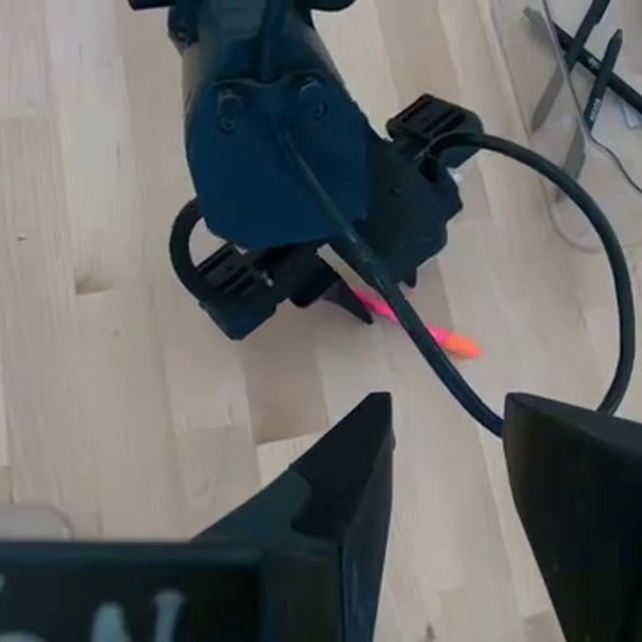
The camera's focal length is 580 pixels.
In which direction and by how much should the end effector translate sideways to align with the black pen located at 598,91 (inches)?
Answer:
That's 6.0 in right.
